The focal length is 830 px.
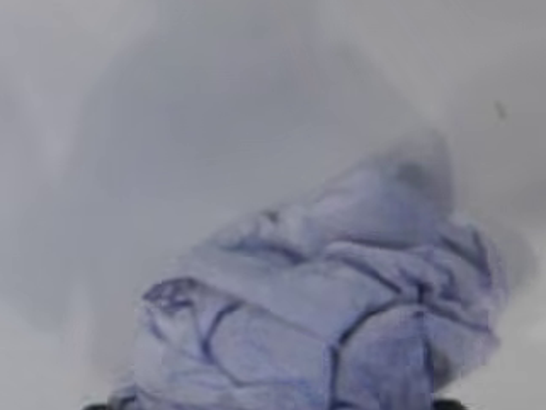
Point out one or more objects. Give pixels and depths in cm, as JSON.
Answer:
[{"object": "crumpled bluish waste paper", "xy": [305, 361], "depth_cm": 10.6}]

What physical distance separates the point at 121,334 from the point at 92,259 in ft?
0.045

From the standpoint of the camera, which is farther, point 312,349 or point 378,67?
point 378,67

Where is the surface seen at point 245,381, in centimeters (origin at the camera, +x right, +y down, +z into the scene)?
(-0.3, 2.3, 10.6)

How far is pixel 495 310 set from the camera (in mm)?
150

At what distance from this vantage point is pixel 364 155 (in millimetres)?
138

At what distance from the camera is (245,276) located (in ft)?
0.373

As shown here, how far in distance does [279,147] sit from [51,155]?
0.117 feet

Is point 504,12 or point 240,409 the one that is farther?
point 504,12

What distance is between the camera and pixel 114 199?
13.2 centimetres

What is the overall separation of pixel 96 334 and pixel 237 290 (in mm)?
35

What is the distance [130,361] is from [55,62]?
0.163 ft

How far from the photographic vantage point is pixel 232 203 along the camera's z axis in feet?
0.445

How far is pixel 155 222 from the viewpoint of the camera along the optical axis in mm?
134

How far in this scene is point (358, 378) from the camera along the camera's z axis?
10.5cm

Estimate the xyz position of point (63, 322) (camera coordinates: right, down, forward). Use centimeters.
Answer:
(-3.4, 1.9, 13.5)

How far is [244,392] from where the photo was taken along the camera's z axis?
0.345ft

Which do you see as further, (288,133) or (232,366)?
(288,133)
